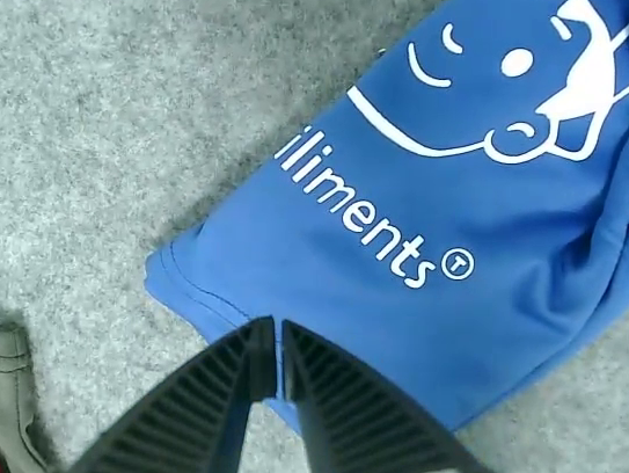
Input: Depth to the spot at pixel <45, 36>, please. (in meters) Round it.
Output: 0.20 meters
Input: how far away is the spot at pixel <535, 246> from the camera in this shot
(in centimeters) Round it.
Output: 21 centimeters
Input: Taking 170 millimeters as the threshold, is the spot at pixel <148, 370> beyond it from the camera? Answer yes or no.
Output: yes
